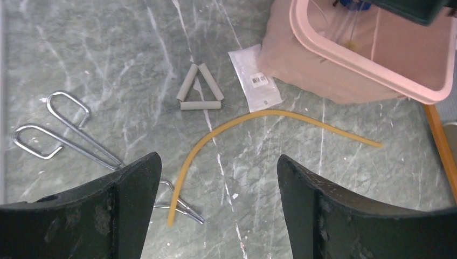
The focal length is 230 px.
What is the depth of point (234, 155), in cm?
33.1
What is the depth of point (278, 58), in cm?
28.5
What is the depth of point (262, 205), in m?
0.337
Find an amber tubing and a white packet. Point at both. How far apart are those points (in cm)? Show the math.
Amber tubing: pixel (235, 121), depth ≈ 33.1 cm
White packet: pixel (261, 90), depth ≈ 35.0 cm
Offset across the image ≈ 6.2 cm
Depth offset = 35.0 - 33.1 = 1.9 cm
Distance = sqrt(offset across the image^2 + depth offset^2) = sqrt(6.2^2 + 1.9^2) = 6.5 cm
